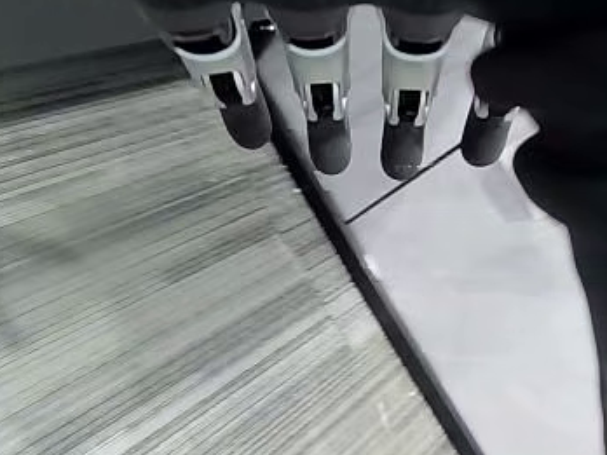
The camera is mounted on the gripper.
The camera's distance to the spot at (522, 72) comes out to 65 millimetres.
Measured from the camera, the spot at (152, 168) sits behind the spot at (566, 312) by 130 millimetres.
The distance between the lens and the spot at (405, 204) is 709 millimetres.
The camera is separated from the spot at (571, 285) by 564 millimetres.
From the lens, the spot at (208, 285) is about 695 millimetres away.
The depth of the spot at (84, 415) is 600 millimetres.
